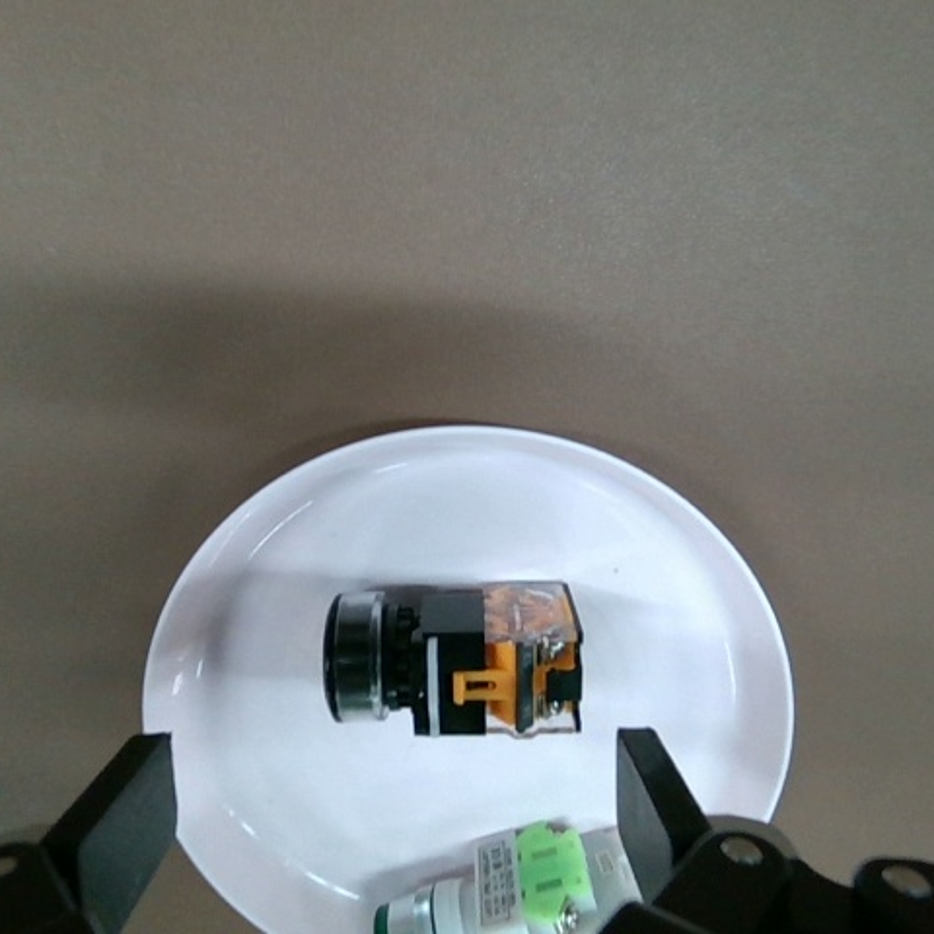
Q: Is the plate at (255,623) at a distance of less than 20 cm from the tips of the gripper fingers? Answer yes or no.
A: yes
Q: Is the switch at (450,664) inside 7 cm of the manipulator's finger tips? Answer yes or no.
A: yes
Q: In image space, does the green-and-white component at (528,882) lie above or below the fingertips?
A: below
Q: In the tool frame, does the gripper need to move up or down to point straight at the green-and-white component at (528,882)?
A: down
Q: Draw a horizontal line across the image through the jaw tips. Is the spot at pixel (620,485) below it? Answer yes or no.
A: no
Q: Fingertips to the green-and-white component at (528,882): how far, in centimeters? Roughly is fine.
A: 9
